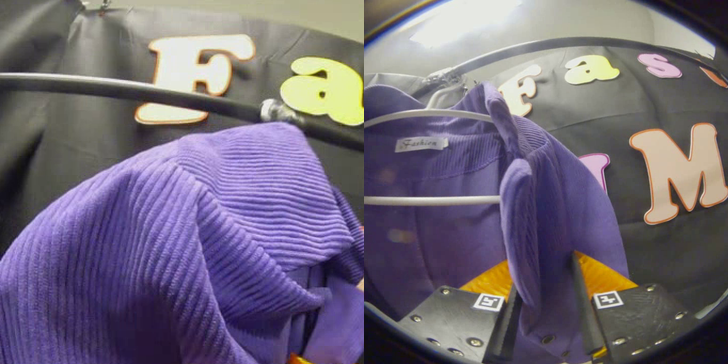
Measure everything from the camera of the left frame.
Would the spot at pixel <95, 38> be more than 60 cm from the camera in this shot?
yes

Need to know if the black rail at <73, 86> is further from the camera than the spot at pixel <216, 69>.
no

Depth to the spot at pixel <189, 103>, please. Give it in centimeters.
27.0 cm

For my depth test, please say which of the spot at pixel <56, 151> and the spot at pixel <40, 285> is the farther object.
the spot at pixel <56, 151>

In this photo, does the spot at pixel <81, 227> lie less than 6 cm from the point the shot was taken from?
no

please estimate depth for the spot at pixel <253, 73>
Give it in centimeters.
81.7 cm

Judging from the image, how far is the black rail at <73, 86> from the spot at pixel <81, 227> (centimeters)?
17.9 cm

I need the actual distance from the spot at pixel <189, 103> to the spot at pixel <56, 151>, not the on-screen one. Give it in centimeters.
53.4 cm

